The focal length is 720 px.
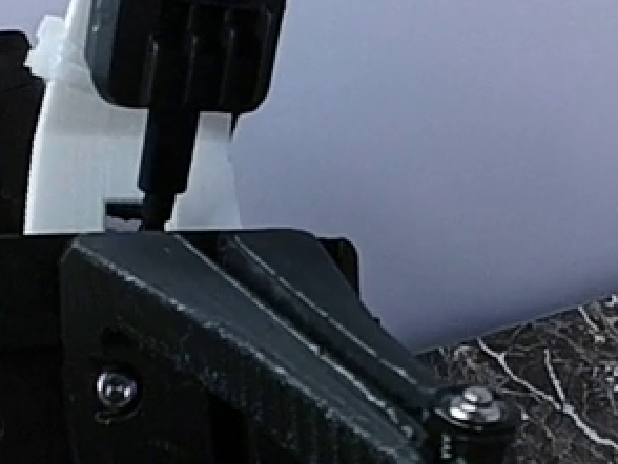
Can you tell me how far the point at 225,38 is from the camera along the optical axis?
5.19 inches

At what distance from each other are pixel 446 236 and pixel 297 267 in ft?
1.998

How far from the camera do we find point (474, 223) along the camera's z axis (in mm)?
714

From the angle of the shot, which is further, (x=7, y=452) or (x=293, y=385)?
(x=7, y=452)

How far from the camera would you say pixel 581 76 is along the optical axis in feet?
2.221

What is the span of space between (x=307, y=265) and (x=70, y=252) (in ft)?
0.133

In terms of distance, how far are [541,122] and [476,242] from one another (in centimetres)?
14.0

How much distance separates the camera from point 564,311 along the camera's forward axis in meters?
0.722

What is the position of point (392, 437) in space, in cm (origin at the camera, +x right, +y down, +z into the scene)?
(0.9, 2.2, 7.6)

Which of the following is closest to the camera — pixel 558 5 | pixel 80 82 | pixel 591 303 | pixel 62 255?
pixel 62 255

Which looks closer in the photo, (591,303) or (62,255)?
(62,255)

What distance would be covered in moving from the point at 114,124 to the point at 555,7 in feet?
1.974

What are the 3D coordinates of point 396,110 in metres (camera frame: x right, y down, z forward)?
(0.079, -0.112, 0.653)

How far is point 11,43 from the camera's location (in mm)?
199

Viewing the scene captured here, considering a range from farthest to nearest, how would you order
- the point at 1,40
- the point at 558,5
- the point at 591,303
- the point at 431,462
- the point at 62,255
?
1. the point at 591,303
2. the point at 558,5
3. the point at 1,40
4. the point at 62,255
5. the point at 431,462

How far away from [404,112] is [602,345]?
0.299 meters

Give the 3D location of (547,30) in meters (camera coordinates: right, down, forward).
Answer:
(0.227, -0.197, 0.650)

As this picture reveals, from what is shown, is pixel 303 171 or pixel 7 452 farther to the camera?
pixel 303 171

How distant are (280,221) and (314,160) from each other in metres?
0.066

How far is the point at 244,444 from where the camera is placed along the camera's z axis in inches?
4.88

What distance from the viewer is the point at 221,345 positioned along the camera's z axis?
0.306 feet

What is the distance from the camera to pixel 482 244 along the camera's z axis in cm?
72.6

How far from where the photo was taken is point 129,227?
0.149m
